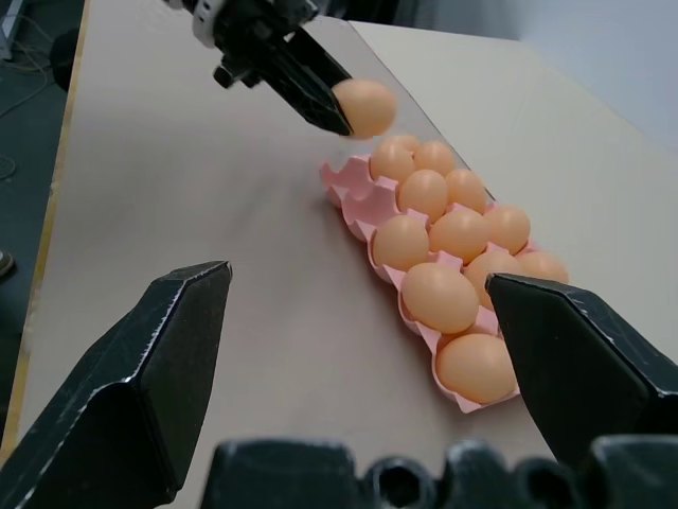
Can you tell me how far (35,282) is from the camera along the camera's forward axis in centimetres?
25.1

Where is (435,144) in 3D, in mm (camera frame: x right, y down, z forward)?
(95, -101, 389)

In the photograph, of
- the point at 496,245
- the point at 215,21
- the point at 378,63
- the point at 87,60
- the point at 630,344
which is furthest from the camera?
the point at 378,63

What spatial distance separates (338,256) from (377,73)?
1.245ft

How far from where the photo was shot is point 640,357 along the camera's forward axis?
6.0 cm

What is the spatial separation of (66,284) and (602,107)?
0.816 metres

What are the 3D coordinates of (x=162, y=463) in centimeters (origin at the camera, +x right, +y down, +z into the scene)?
(-2.6, 3.2, 6.3)

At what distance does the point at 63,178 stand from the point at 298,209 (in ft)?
0.599

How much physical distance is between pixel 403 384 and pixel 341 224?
0.145 m

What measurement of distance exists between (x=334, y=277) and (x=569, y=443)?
24.2cm

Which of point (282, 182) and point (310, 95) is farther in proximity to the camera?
point (282, 182)

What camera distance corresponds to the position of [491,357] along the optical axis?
0.772 feet

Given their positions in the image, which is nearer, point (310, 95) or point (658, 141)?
point (310, 95)

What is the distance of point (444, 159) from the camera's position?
381 mm

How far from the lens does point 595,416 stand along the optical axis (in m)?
0.065

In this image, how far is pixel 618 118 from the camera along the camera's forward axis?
0.688m

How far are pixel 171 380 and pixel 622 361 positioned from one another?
6.8cm

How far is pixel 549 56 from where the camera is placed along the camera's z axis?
806 millimetres

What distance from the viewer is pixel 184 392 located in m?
0.070

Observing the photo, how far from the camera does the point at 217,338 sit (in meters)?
0.091

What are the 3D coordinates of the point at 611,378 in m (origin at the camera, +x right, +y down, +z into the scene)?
(0.042, 0.019, 0.062)

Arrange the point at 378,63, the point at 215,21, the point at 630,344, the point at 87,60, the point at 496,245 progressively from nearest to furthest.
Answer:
the point at 630,344 < the point at 215,21 < the point at 496,245 < the point at 87,60 < the point at 378,63
